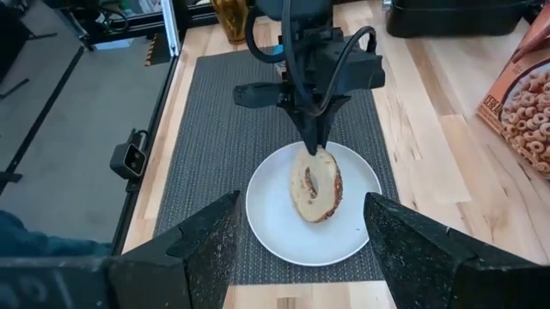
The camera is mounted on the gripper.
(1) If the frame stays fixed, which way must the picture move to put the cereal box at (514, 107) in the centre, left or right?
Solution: left
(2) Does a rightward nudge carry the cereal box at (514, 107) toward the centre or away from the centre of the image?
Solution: away from the centre
